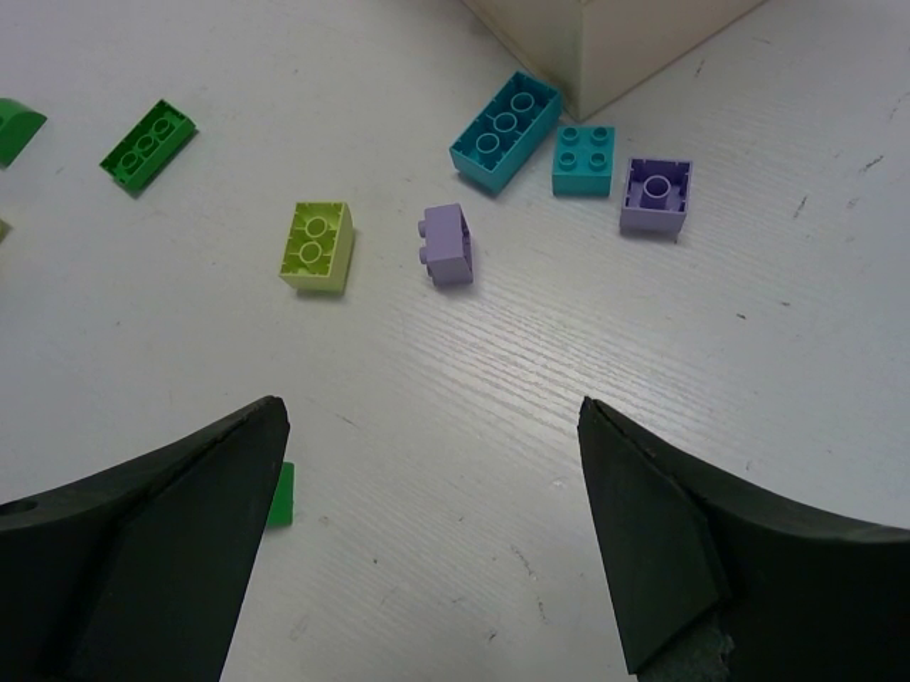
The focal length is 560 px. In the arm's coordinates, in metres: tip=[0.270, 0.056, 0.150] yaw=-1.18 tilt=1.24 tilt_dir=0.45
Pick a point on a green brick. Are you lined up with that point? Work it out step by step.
Green brick: pixel (320, 240)
Where the gripper would land if lowered vertically: (493, 475)
Error right in the image ~ -0.095 m
Error up in the image ~ 0.130 m
Image right, in the arm's axes = (cos(yaw), sin(yaw)) = (cos(-1.18), sin(-1.18)) = (0.381, -0.925)
Image up, in the arm's axes = (-sin(yaw), cos(yaw)) = (0.925, 0.381)
Move = error right * image right + error up * image up = -0.095 * (0.381, -0.925) + 0.130 * (0.925, 0.381) = (0.084, 0.137) m
New position = tip + move = (0.270, 0.056) + (0.084, 0.137) = (0.354, 0.193) m
Distance to move = sqrt(0.084**2 + 0.137**2) = 0.161 m
Lined up (within 0.02 m)? 0.161 >= 0.02, so no
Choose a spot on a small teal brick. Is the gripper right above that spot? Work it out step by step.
Small teal brick: pixel (583, 157)
Where the gripper would land if lowered vertically: (493, 475)
Error right in the image ~ 0.055 m
Error up in the image ~ 0.165 m
Image right, in the arm's axes = (cos(yaw), sin(yaw)) = (cos(-1.18), sin(-1.18)) = (0.381, -0.925)
Image up, in the arm's axes = (-sin(yaw), cos(yaw)) = (0.925, 0.381)
Move = error right * image right + error up * image up = 0.055 * (0.381, -0.925) + 0.165 * (0.925, 0.381) = (0.174, 0.012) m
New position = tip + move = (0.270, 0.056) + (0.174, 0.012) = (0.444, 0.068) m
Distance to move = sqrt(0.174**2 + 0.012**2) = 0.174 m
Lined up (within 0.02 m)? 0.174 >= 0.02, so no
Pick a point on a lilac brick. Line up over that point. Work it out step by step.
Lilac brick: pixel (444, 230)
Where the gripper would land if lowered vertically: (493, 475)
Error right in the image ~ -0.019 m
Error up in the image ~ 0.120 m
Image right, in the arm's axes = (cos(yaw), sin(yaw)) = (cos(-1.18), sin(-1.18)) = (0.381, -0.925)
Image up, in the arm's axes = (-sin(yaw), cos(yaw)) = (0.925, 0.381)
Move = error right * image right + error up * image up = -0.019 * (0.381, -0.925) + 0.120 * (0.925, 0.381) = (0.104, 0.063) m
New position = tip + move = (0.270, 0.056) + (0.104, 0.063) = (0.374, 0.119) m
Distance to move = sqrt(0.104**2 + 0.063**2) = 0.122 m
Already lined up (within 0.02 m)? 0.122 >= 0.02, so no
